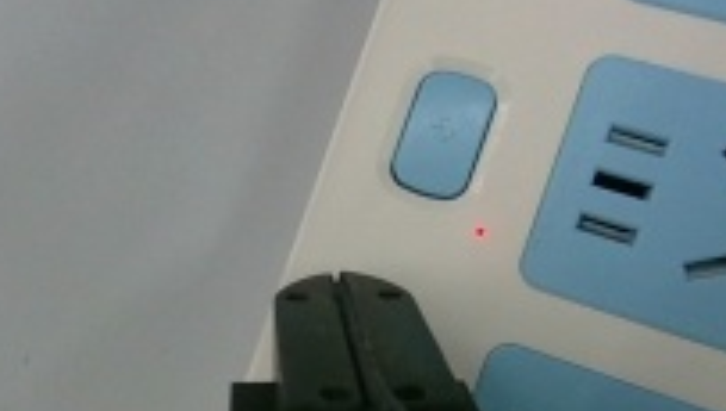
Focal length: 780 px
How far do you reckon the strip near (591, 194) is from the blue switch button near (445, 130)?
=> 2.2 centimetres
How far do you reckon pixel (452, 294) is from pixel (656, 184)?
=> 3.1 centimetres
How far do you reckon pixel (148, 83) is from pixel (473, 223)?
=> 7.8 centimetres
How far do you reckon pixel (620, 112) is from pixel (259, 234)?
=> 6.7 centimetres
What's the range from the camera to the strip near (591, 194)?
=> 11.1 centimetres
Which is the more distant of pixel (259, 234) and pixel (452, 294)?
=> pixel (259, 234)
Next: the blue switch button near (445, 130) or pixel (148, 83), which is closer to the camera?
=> the blue switch button near (445, 130)
